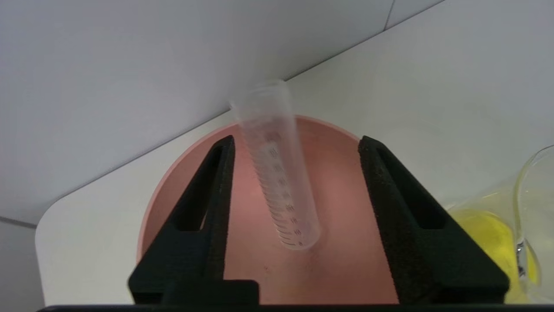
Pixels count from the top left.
Question: Tell me how far into the scene the pink bowl at 347,260 sits, measured from the camera. Reply in plain English.
Answer: Close to 19.0 cm.

Question: What's the distance to the spot at 552,191 from the camera position? Reply in plain English.
Answer: It's 22.2 cm away.

Question: Tell me the distance from the viewpoint to the spot at 366,35. Reply in plain English.
Answer: About 29.3 cm from the camera.

Question: What is the Euclidean distance between the spot at 307,98 and the pink bowl at 347,260? Reply in plain English.
Answer: About 15.0 cm, straight-line.

Question: Which is the closer of the two, the spot at 297,119 or the spot at 307,98? Reply in plain English.
Answer: The spot at 297,119.

Question: how far is it the spot at 96,226 to the spot at 297,119
Reply in plain English.
Answer: It's about 19.3 cm.

